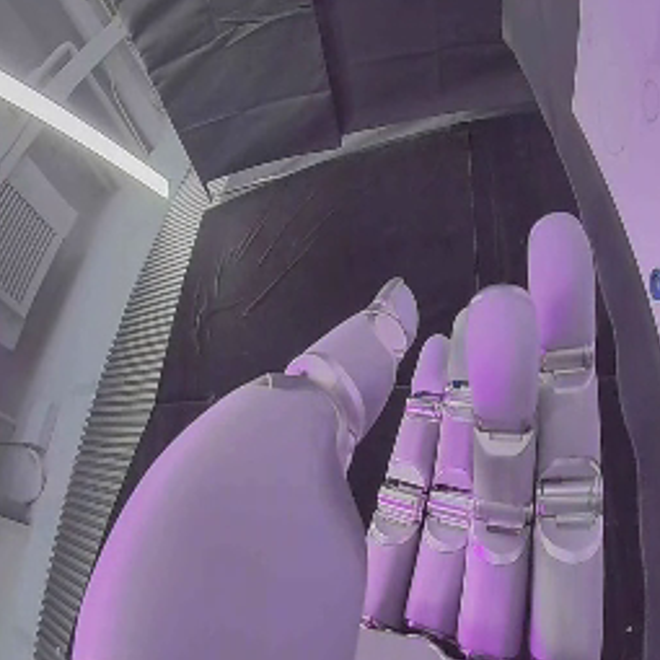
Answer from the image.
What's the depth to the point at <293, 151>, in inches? 54.8
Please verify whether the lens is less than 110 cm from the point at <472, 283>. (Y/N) Y.
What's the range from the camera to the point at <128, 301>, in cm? 160.0
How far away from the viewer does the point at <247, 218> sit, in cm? 141.9
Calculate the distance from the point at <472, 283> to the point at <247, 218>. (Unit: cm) 95.5
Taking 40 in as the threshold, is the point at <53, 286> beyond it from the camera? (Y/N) Y.
